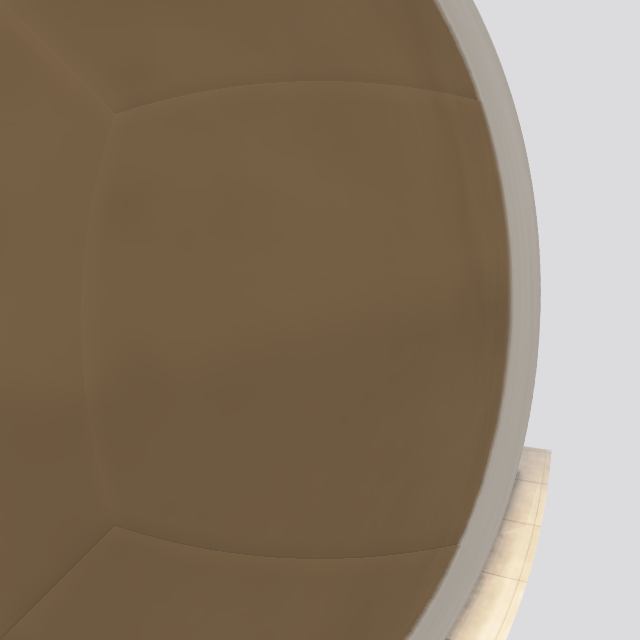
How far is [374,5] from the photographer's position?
0.159m

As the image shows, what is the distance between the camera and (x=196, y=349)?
8.4 cm

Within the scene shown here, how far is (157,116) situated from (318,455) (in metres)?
0.143

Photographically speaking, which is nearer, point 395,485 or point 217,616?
point 217,616

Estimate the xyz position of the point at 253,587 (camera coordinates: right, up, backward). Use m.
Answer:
(-0.030, -0.121, -0.098)

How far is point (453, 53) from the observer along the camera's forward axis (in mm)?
369

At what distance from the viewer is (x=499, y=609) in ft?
2.517

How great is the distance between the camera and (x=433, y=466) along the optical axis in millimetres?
258

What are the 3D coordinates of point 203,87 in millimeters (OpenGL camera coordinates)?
(-39, 77, -75)

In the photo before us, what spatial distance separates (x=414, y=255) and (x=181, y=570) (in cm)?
20.9

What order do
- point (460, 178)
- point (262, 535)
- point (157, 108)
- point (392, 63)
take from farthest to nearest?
point (460, 178) > point (392, 63) > point (262, 535) > point (157, 108)

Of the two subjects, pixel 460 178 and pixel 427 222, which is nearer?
pixel 427 222

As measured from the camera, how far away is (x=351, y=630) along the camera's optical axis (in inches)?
6.94

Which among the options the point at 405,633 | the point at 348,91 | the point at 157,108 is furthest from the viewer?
the point at 405,633

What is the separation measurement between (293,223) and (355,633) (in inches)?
14.03

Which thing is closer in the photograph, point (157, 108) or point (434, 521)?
point (157, 108)

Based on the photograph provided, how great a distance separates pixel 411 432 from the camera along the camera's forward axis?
204mm

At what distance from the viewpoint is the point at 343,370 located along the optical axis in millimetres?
137

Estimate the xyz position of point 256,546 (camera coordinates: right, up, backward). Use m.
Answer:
(-0.026, -0.094, -0.100)

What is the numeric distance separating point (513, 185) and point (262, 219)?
0.289 feet

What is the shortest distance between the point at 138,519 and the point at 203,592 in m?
0.050

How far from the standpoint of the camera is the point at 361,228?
144 millimetres

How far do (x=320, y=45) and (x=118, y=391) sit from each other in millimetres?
178
